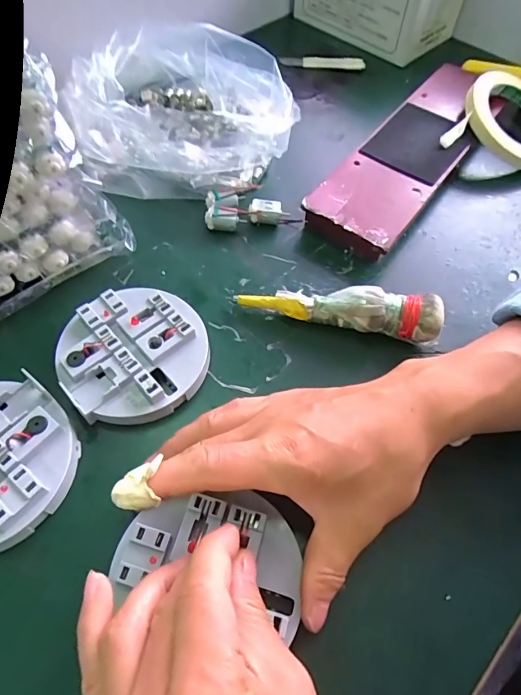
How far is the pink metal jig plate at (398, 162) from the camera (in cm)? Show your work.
Edge pixels: (314, 231), (475, 75)
True size ≈ 21.6 cm
Size in the image = √((475 − 314)² + (231 − 75)²) = 224 px
Focal length ≈ 440 px
Depth = focal length × true size ÷ size in the image = 440 × 21.6 ÷ 224 = 42.4 cm
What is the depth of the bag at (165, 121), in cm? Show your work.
Edge pixels: (64, 112), (300, 112)
True size ≈ 22.2 cm
Size in the image = 300 − 64 = 236 px
Depth = focal length × true size ÷ size in the image = 440 × 22.2 ÷ 236 = 41.4 cm
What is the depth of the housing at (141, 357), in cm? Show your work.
Edge pixels: (55, 357), (210, 357)
True size ≈ 11.1 cm
Size in the image = 210 − 55 = 155 px
Depth = focal length × true size ÷ size in the image = 440 × 11.1 ÷ 155 = 31.5 cm
